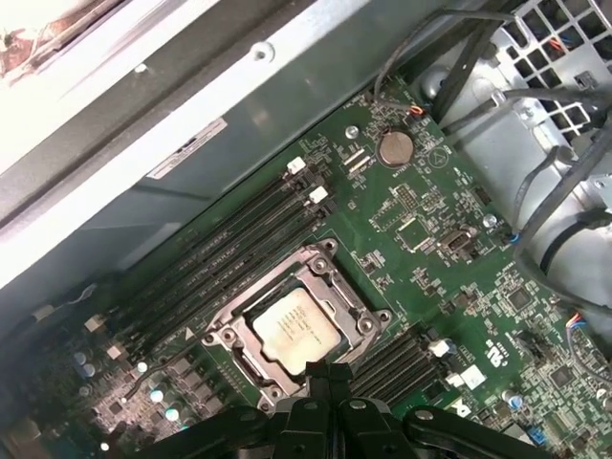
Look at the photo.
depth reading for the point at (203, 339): 0.237 metres
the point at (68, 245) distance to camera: 0.139 metres
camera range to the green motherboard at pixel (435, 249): 0.238 metres
